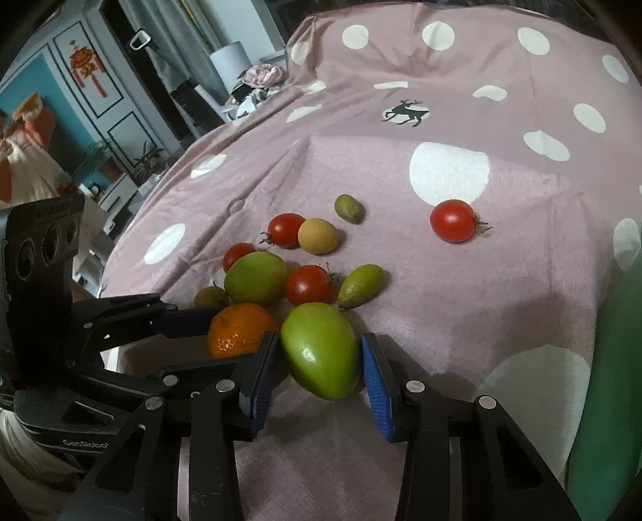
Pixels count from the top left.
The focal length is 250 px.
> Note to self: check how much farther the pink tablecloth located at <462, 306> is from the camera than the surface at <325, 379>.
2.1 cm
